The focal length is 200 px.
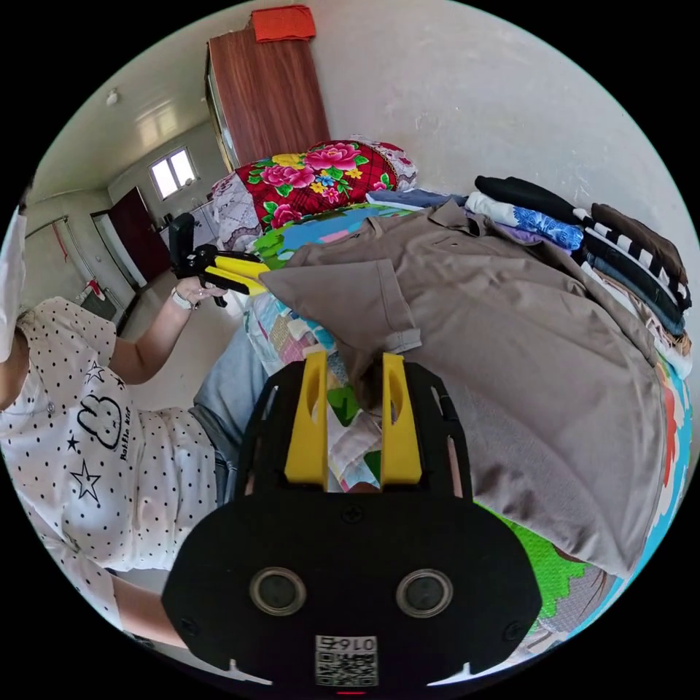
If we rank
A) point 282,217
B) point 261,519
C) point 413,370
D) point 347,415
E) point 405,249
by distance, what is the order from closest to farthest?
point 261,519 → point 413,370 → point 347,415 → point 405,249 → point 282,217

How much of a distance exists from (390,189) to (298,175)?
0.510 meters

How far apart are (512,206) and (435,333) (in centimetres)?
63.3

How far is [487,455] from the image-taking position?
0.546ft

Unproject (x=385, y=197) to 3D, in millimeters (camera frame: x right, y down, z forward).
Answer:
(159, -793, 842)

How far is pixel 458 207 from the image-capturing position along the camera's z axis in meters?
0.586

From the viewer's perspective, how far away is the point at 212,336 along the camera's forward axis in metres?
1.696

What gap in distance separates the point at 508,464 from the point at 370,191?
1207 millimetres

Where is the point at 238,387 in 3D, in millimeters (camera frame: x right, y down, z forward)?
(-330, 91, 527)

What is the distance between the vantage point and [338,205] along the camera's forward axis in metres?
0.844

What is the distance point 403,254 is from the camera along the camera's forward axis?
44.8cm

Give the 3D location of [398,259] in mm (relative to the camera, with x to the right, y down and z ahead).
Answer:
(103, -222, 435)

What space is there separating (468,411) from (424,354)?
93mm

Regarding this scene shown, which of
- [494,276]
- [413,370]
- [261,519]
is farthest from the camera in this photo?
[494,276]

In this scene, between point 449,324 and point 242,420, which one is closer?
point 449,324

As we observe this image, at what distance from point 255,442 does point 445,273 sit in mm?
431

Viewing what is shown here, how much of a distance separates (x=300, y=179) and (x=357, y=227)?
0.516 metres

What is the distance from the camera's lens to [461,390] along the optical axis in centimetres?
21.6

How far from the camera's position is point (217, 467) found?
36.7cm

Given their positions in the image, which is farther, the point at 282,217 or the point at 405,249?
the point at 282,217

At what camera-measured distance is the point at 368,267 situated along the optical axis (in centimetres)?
40.0

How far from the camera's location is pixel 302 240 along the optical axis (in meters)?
0.646

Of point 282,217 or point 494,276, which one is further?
point 282,217
